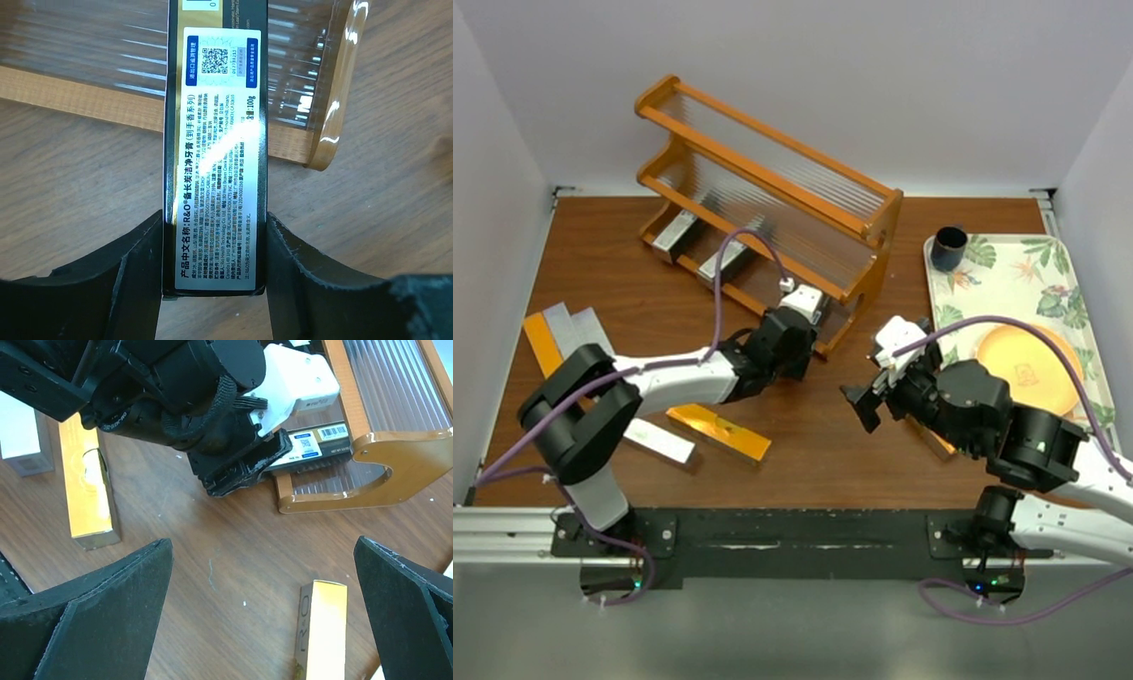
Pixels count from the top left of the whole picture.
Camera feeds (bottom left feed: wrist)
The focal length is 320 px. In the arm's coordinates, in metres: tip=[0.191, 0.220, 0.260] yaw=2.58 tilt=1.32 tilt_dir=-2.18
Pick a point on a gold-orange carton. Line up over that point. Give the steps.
Gold-orange carton: pixel (323, 631)
Going straight down, the gripper lands at: (225, 612)
Gap right in the picture ≈ 0.101 m
Gap up in the picture ≈ -0.024 m
Picture right, in the arm's axes = (cos(yaw), sin(yaw)) = (cos(2.58), sin(2.58)) = (-0.846, 0.533)
Picture up, in the arm's axes = (-sin(yaw), cos(yaw)) = (-0.533, -0.846)
Move = gap right · picture right + gap up · picture up = 0.101 · (-0.846, 0.533) + (-0.024) · (-0.533, -0.846) = (-0.073, 0.074) m
Target = tip + move = (0.191, 0.220) + (-0.073, 0.074) = (0.118, 0.294) m
Distance to move = √((-0.073)² + 0.074²) = 0.104 m
Lined up already (within 0.02 m)? 0.104 ≥ 0.02, so no
